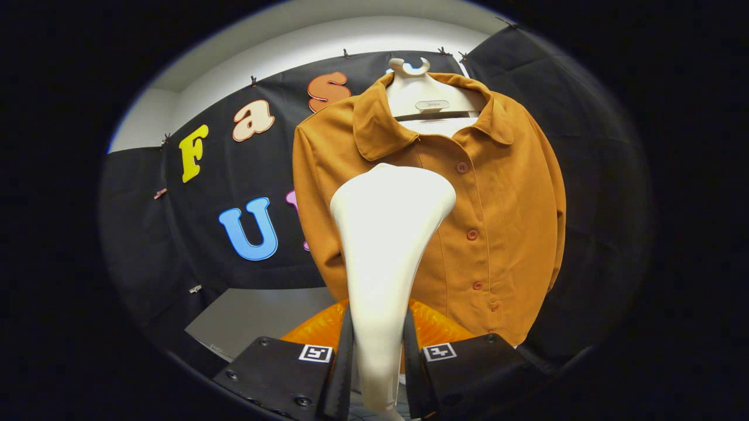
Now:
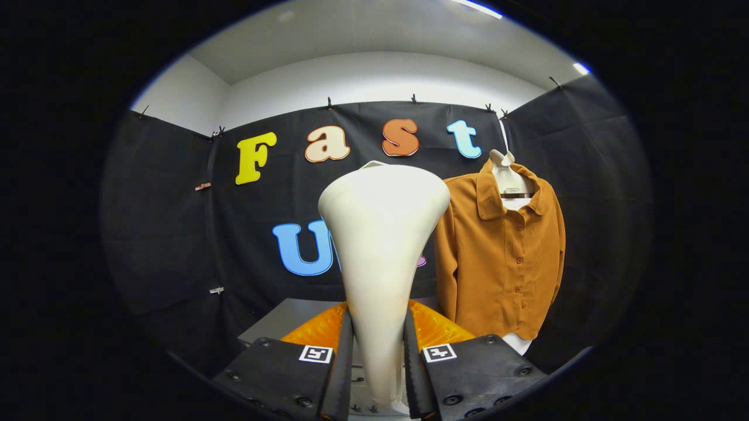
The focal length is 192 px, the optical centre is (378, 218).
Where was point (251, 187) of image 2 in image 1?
[195, 182]
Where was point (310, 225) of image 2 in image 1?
[248, 207]
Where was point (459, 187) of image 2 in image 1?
[328, 119]
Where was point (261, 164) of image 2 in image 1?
[198, 157]
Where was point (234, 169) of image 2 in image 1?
[180, 169]
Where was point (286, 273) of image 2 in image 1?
[241, 260]
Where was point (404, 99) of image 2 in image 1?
[334, 56]
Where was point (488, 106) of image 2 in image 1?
[441, 49]
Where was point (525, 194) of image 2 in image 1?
[470, 112]
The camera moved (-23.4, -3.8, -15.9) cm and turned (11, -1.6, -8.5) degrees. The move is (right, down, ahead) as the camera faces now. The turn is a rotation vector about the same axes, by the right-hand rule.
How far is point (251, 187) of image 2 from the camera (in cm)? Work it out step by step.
Match in image 1: (195, 182)
Lens distortion: too large to triangulate
Depth by eye ≈ 87.9 cm
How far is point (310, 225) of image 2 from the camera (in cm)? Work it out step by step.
Match in image 1: (248, 207)
Lens distortion: too large to triangulate
Depth by eye ≈ 91.9 cm
